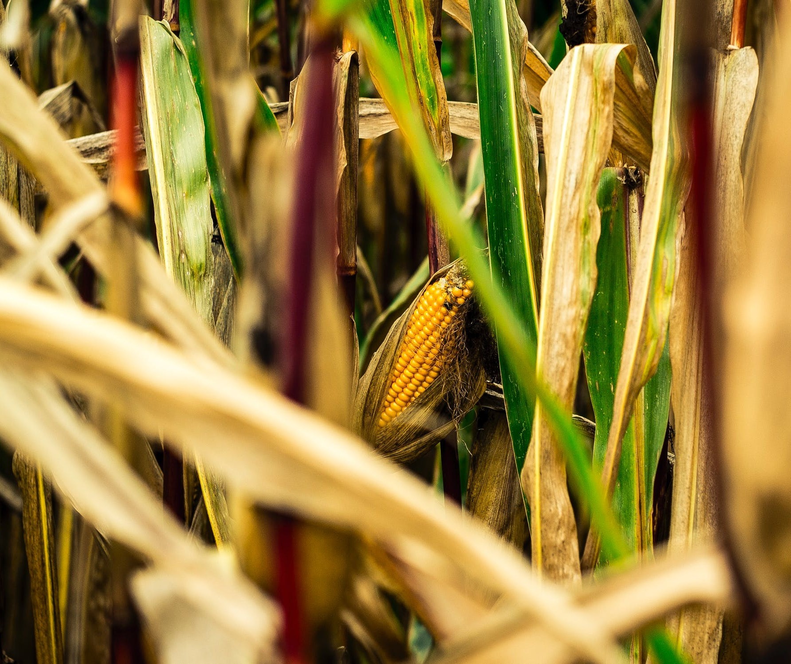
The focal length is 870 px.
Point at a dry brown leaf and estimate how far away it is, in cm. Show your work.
Position in the image: (565, 281)
Edge pixels: (546, 574), (585, 44)
Size in the image = sqrt((585 - 546)^2 + (574 - 44)^2) = 531 px
True size: about 39.0 cm
Distance = focal length * true size / size in the image = 870 * 39.0 / 531 = 63.9 cm
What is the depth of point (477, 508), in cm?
92.1
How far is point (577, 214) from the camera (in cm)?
64.3
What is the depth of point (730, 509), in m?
0.38
